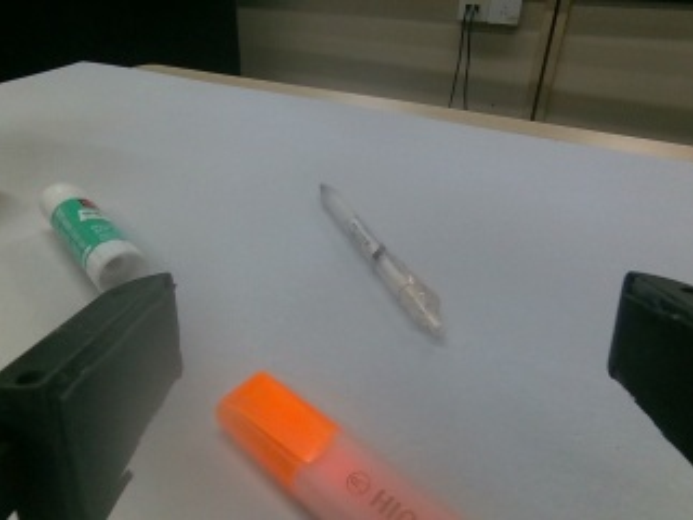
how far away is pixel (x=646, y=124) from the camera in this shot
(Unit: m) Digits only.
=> 1.320
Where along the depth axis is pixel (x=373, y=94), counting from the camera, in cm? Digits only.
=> 160.5
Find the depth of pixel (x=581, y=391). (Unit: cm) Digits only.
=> 18.0
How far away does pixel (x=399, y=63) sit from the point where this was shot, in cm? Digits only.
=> 151.5
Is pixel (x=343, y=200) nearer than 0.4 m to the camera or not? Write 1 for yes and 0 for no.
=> 1
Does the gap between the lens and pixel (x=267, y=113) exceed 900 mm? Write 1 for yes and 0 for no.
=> 0
